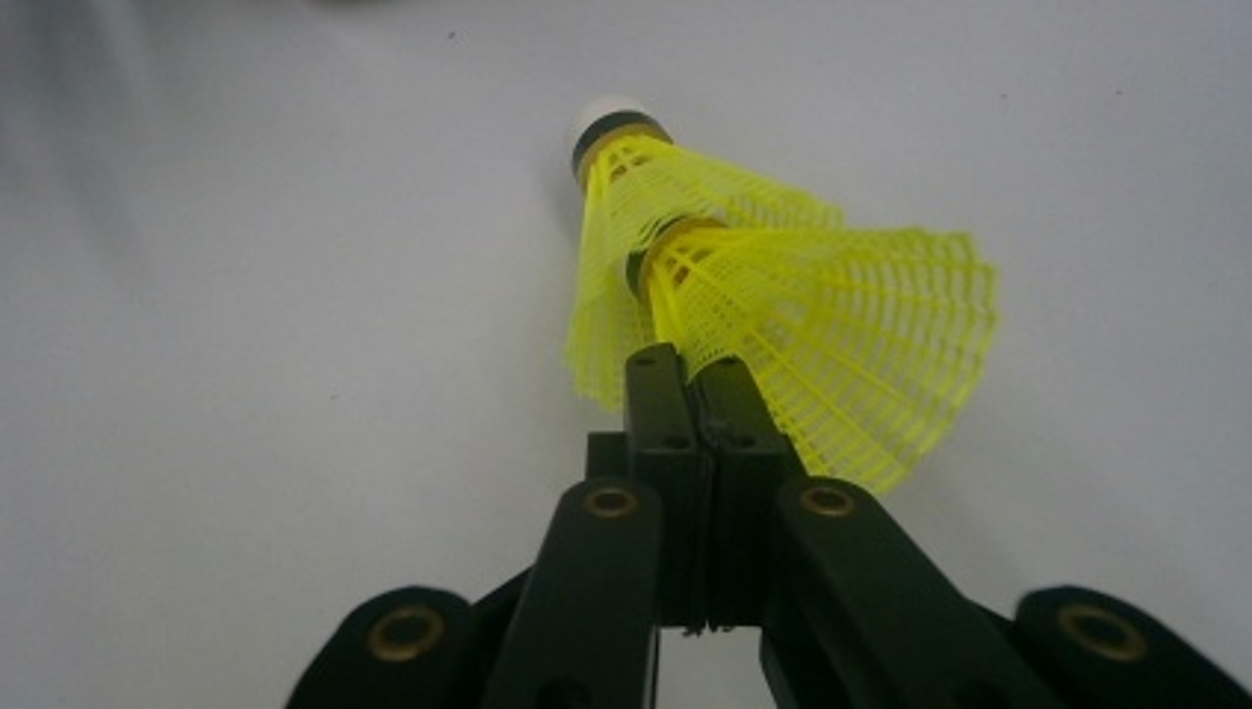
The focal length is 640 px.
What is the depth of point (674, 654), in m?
0.140
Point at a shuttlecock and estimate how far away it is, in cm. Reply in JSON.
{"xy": [716, 255], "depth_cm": 11.8}
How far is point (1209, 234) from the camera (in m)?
0.174
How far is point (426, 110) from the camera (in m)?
0.194
